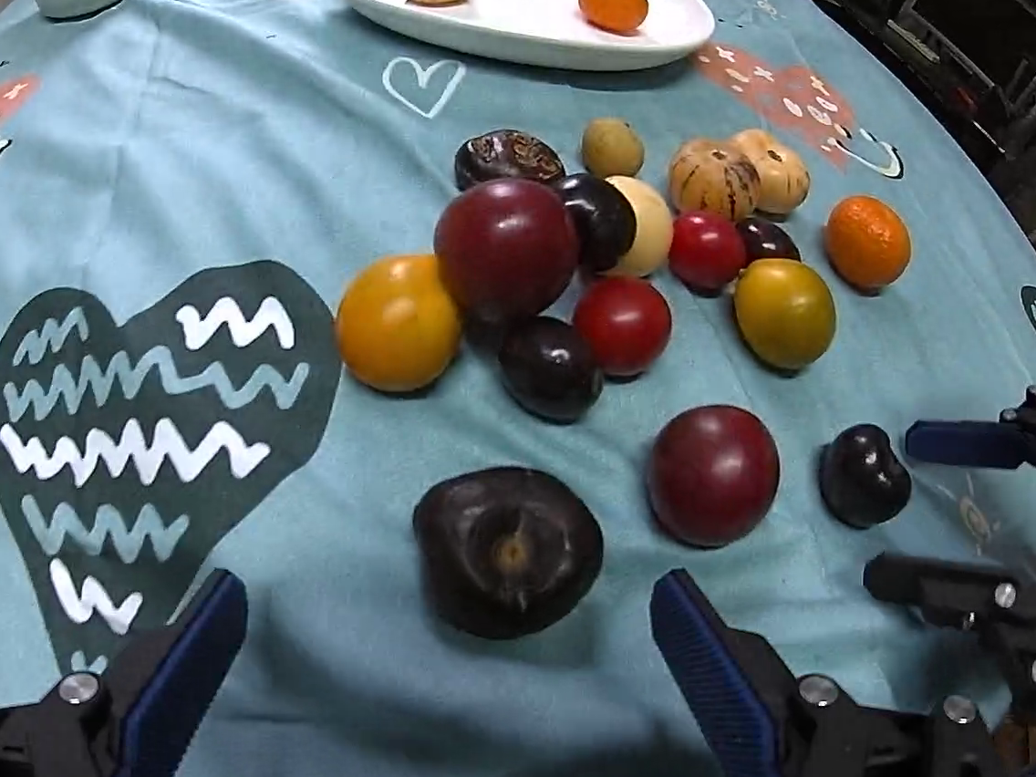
Could you estimate how far the white plate is from the camera, in centimeters? Round it. Number only.
=> 29
I need the width of the wrinkled dark fruit at (510,547). Measure in centimeters. Round it. Number only.
=> 5
How much distance separates the camera from the blue patterned cloth, in centimeters? Round it. Number only.
=> 16
